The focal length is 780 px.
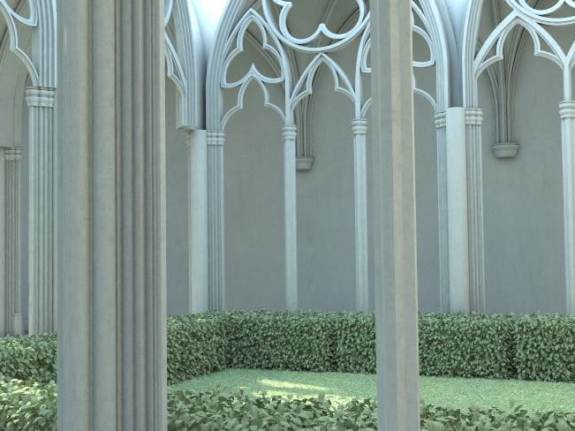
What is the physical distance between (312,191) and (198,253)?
4.69 meters

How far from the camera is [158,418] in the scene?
13.9 feet

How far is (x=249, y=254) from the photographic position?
18394mm

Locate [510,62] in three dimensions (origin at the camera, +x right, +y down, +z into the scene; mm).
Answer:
(4529, -3110, 15624)

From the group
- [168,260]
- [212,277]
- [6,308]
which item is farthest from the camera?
[168,260]

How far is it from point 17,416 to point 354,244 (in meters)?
12.5

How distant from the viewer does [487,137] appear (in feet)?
52.7

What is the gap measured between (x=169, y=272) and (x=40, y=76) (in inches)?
374

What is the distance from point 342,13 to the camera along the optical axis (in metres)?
17.1

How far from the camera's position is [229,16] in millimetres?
13952

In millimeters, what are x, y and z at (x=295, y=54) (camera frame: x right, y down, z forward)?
(185, -3591, 17526)

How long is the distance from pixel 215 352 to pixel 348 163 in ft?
21.9

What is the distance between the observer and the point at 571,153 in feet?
37.1

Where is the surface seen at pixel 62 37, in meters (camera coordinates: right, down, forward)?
(-1.25, -0.99, 4.49)

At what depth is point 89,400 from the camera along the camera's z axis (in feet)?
13.6

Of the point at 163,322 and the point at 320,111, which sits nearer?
the point at 163,322

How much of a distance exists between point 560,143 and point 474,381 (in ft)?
22.4

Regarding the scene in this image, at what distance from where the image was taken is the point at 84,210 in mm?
4181

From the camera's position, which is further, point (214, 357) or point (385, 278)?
point (214, 357)

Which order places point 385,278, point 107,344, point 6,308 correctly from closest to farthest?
point 385,278, point 107,344, point 6,308

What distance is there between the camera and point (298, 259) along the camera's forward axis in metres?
17.8

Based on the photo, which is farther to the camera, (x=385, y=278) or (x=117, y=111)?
(x=117, y=111)

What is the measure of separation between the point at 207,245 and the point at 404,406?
34.1 feet
